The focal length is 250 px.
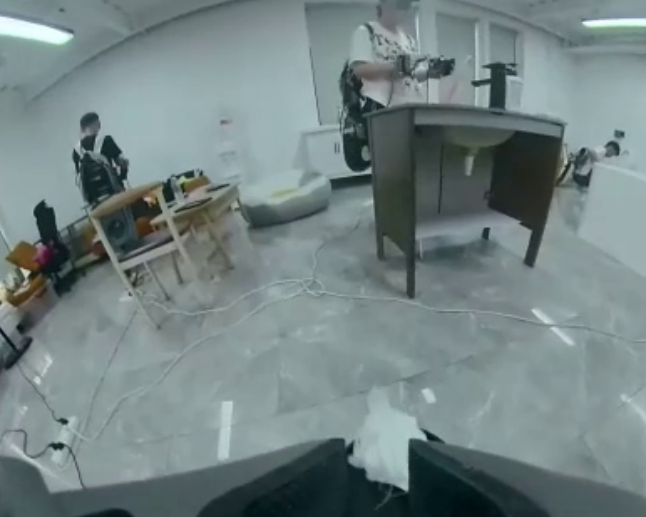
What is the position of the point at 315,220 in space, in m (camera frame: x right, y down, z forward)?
(-0.070, -0.347, 2.343)

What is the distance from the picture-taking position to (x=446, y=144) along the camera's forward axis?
3.983 feet

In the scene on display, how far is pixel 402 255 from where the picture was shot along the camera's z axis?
141.6 cm

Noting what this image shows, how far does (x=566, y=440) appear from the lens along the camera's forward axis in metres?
0.345

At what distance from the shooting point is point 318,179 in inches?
107.12

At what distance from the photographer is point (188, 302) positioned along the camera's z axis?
1455 millimetres

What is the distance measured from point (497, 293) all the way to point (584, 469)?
78.1cm

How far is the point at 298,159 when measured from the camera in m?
3.549

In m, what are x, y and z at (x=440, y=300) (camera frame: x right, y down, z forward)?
(0.500, 0.166, 0.986)

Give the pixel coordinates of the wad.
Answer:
[387, 442]

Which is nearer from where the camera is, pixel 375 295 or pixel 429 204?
pixel 375 295

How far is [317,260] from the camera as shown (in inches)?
61.83

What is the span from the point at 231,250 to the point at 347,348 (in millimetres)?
1529

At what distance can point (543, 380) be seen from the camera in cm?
52.5

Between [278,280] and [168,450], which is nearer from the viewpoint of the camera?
[168,450]

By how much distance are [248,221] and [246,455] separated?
2242mm

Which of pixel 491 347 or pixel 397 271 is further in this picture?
pixel 397 271

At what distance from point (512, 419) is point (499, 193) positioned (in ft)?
4.065
